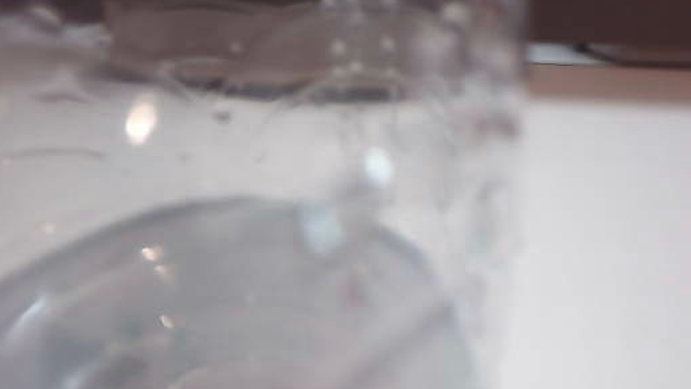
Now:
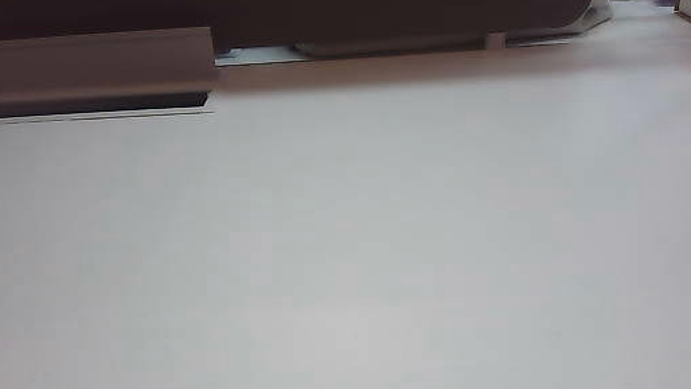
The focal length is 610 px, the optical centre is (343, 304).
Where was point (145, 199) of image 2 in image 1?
[489, 253]
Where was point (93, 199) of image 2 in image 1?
[410, 242]
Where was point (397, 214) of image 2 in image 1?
out of view
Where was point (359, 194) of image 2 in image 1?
out of view
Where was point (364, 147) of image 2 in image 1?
out of view
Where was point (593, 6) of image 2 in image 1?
out of view
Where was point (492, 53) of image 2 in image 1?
out of view
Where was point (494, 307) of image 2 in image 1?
out of view
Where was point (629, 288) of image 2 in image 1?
out of view
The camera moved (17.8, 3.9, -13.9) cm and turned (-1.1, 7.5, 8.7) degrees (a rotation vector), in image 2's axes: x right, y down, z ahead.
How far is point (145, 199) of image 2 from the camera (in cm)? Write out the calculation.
Match in image 1: (489, 253)
Lens distortion: small
Without the rotation = (489, 253) rotated by (1.1, -7.5, -8.7) degrees = (397, 227)
Disparity in x = 397 - 145 = 252 px
Pixels from centre = 397 - 343 = 54 px
Depth = (focal length * move right - pixels from centre * move ahead) / disparity = (610 * 17.8 - 54 * (-13.9)) / 252 = (10858 - (-750.6)) / 252 = 11608.6 / 252 = 46.1 cm
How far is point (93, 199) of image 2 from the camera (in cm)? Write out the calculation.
Match in image 1: (410, 242)
Lens distortion: small
Without the rotation = (410, 242) rotated by (1.1, -7.5, -8.7) degrees = (319, 227)
Disparity in x = 319 - 93 = 226 px
Pixels from centre = 319 - 343 = -24 px
Depth = (focal length * move right - pixels from centre * move ahead) / disparity = (610 * 17.8 - (-24) * (-13.9)) / 226 = (10858 - 333.6) / 226 = 10524.4 / 226 = 46.6 cm
